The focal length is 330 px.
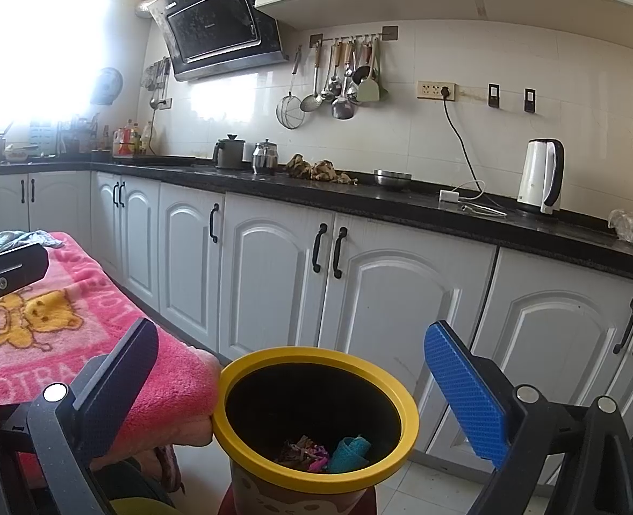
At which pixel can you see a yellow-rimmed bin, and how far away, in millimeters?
(394, 399), 445 millimeters

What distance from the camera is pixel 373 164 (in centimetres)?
130.1

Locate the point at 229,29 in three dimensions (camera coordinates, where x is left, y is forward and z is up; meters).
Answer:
(0.434, 1.361, 1.171)

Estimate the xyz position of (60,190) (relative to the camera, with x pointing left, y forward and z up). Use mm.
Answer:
(1458, 1444, 357)

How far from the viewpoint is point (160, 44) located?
1.95 metres

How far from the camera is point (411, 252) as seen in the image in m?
0.72

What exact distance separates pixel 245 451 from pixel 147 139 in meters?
2.26

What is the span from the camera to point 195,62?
5.313ft

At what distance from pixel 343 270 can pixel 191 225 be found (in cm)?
61.0

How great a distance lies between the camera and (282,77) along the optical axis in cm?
144.7

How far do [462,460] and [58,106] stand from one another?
287.6 centimetres

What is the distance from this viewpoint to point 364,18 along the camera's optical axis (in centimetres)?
113.8

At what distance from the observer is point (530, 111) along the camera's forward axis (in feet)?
3.03

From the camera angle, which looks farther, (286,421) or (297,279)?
(297,279)

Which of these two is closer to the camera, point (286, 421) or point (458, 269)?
point (286, 421)

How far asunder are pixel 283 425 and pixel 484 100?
3.973 ft

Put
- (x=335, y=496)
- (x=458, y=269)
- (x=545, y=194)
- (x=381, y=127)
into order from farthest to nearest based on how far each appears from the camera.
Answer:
(x=381, y=127) > (x=545, y=194) > (x=458, y=269) > (x=335, y=496)

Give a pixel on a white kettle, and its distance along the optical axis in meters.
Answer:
[540, 176], 0.814 meters

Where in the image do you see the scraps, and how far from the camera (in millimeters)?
(303,455), 483 millimeters

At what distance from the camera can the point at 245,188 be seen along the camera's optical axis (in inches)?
36.66
